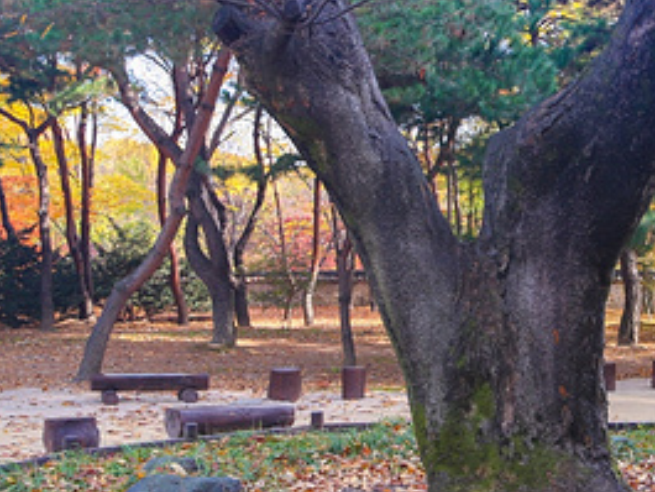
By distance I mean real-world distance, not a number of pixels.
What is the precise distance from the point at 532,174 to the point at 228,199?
25.6 m

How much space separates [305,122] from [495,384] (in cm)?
176

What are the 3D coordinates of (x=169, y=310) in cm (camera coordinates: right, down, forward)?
(-384, 158, 3040)

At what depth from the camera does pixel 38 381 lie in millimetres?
16626

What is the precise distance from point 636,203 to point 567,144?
1.55ft

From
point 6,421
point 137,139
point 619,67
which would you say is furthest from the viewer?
point 137,139

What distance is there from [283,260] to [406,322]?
25.7m

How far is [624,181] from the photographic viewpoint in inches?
231

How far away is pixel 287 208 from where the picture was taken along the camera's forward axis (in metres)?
37.4

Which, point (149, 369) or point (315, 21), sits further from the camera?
point (149, 369)

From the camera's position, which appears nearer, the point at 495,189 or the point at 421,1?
the point at 495,189

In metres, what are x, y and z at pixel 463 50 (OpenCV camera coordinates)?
(1.61, -2.32, 13.94)

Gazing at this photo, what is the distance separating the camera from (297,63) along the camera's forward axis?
650 centimetres

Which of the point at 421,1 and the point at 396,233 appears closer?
the point at 396,233

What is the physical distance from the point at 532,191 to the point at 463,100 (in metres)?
8.50

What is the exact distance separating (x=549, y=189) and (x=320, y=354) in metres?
14.5

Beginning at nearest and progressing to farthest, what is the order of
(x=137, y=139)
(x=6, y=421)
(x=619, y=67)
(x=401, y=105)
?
(x=619, y=67), (x=6, y=421), (x=401, y=105), (x=137, y=139)

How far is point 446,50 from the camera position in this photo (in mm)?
13885

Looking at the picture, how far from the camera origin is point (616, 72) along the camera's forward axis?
18.9ft

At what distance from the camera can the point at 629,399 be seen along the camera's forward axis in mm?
12942

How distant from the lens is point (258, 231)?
35157mm

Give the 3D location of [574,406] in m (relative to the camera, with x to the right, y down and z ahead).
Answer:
(1.31, 0.86, 6.24)

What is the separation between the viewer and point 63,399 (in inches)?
568
